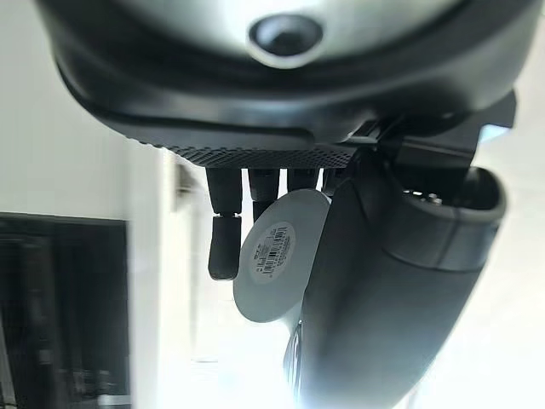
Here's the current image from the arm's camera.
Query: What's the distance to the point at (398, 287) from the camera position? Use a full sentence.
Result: The picture puts the point at (398, 287) at a depth of 5.7 cm.
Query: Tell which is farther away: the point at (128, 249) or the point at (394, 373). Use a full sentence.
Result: Between the point at (128, 249) and the point at (394, 373), the greater distance from the camera belongs to the point at (128, 249).
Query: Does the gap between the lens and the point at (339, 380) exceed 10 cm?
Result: no
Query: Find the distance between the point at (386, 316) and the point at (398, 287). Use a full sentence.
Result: The actual distance between the point at (386, 316) and the point at (398, 287) is close to 0.9 cm.
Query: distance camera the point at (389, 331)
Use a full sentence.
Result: The z-distance from the camera to the point at (389, 331) is 6.4 cm.
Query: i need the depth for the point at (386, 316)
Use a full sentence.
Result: The estimated depth of the point at (386, 316) from the camera is 6.2 cm.
